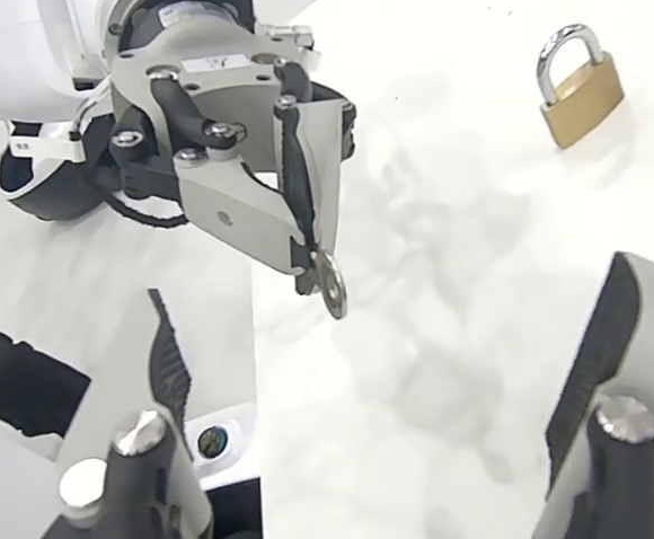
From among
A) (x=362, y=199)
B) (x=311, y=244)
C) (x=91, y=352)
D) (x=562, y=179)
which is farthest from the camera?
(x=91, y=352)

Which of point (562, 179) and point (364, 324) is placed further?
point (364, 324)

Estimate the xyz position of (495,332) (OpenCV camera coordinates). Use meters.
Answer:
(0.086, 0.030, 0.269)

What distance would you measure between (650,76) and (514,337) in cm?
16.6

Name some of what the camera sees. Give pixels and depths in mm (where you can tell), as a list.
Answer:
- padlock (581,91): 277 mm
- key (327,293)

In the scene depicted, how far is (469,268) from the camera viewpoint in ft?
0.972

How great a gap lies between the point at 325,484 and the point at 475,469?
0.277ft

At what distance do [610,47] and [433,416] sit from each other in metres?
0.240

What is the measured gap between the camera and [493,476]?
23.4 centimetres

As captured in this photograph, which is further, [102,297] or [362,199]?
[102,297]

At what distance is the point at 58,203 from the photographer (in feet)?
7.580

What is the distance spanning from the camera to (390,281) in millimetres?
327

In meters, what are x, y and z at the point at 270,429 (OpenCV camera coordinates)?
(-0.033, 0.095, 0.327)

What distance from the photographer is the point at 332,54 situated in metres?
0.505

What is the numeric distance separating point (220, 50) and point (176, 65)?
21mm

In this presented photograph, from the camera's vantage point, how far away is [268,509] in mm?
299

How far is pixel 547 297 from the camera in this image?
26.0 cm

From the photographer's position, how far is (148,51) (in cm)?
20.7
